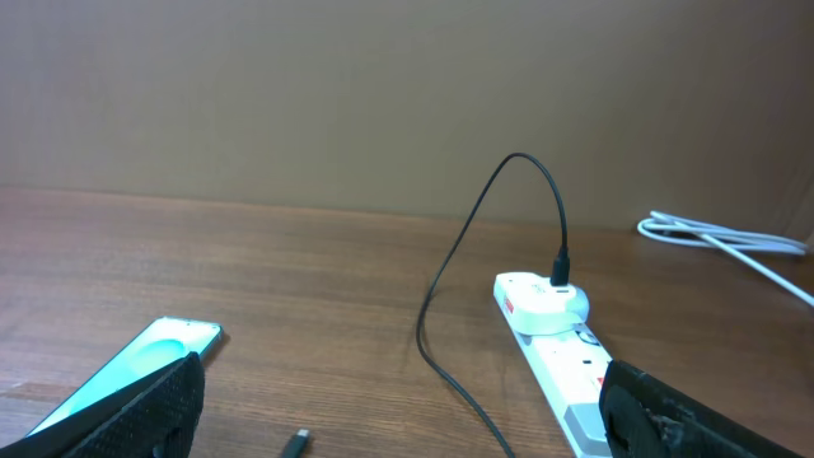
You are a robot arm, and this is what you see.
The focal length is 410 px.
After mirroring the image top-to-bottom, is the white adapter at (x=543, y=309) on the right or left side?
right

If this photo were printed on thin paper, held up to a light and viewed from the back, on which side would the white adapter be: right or left?
left

With x growing to the right, is centre_x minus the phone's x greater than zero?
yes

